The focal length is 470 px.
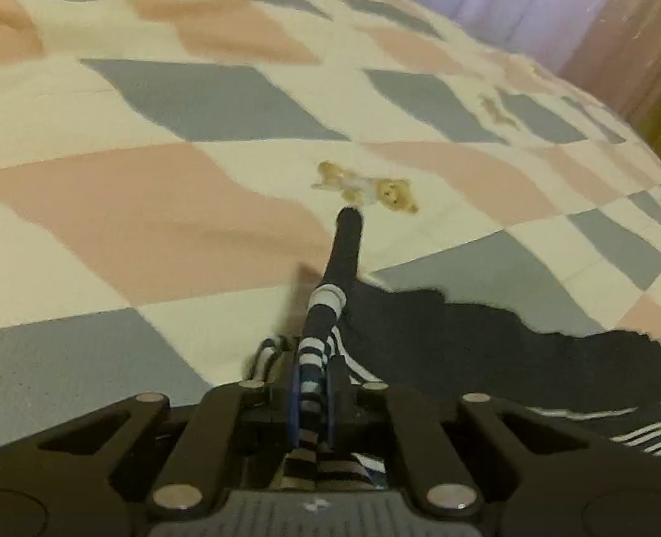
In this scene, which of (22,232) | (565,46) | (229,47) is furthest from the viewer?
(565,46)

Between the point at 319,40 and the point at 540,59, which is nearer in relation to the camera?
the point at 319,40

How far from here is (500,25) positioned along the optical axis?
1.341 m

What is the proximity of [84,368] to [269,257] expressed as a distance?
0.111 meters

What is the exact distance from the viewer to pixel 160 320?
184mm

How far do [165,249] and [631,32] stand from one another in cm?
185.3

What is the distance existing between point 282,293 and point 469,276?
13.5 centimetres

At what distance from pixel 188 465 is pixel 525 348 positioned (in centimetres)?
24.1

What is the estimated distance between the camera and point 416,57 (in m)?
0.548

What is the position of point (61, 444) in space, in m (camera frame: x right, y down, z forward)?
(-0.049, 0.033, 0.072)

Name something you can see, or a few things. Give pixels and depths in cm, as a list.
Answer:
- bed [148, 202]: 22.8 cm
- dark striped garment [544, 351]: 26.9 cm

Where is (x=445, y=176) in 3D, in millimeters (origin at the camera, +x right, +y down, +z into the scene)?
(94, -75, 371)

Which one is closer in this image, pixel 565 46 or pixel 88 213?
pixel 88 213

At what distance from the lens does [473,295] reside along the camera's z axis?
28.8 centimetres

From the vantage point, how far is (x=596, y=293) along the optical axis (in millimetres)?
368

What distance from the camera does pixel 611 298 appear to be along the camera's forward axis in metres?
0.378

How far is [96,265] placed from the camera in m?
0.189

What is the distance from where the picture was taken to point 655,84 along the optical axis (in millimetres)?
1461
